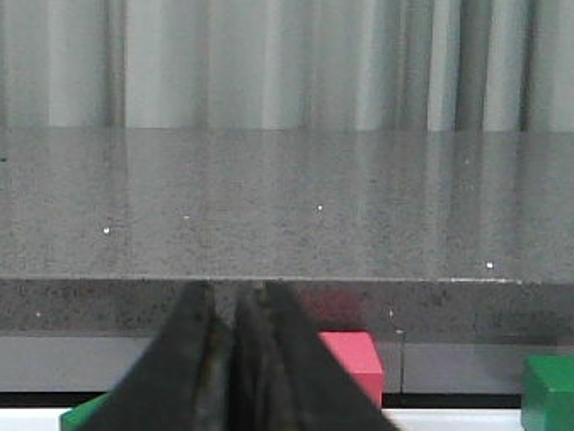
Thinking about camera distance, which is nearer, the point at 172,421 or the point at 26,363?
the point at 172,421

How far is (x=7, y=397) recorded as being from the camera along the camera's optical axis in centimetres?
60.4

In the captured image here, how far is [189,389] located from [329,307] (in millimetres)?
503

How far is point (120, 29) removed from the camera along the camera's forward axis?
1.208 metres

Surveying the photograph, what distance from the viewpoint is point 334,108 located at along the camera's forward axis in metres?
1.225

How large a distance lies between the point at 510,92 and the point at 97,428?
119.8cm

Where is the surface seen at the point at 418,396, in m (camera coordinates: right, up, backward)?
(0.093, -0.128, -0.615)

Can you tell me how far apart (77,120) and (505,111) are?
2.035 feet

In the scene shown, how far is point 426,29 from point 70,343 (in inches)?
30.87

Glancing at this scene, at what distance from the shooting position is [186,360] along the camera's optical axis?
96mm

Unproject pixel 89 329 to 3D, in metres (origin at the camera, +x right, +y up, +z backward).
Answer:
(-0.138, -0.080, -0.587)

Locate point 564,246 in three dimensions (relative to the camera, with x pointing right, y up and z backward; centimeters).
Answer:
(21.7, -2.3, -67.3)

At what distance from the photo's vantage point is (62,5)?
115.4cm

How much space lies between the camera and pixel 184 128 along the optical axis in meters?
1.191

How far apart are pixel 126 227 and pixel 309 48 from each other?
59.6 cm

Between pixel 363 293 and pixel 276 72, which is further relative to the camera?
pixel 276 72

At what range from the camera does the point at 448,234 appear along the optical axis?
691 mm

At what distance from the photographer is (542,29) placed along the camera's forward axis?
1.207 metres

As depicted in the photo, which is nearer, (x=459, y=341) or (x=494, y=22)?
(x=459, y=341)

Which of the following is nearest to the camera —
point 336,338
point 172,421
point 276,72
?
point 172,421

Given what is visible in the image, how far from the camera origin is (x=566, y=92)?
3.990 feet

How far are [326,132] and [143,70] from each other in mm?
277

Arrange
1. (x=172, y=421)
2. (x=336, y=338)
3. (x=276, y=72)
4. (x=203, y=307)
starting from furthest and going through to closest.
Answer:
(x=276, y=72), (x=336, y=338), (x=203, y=307), (x=172, y=421)
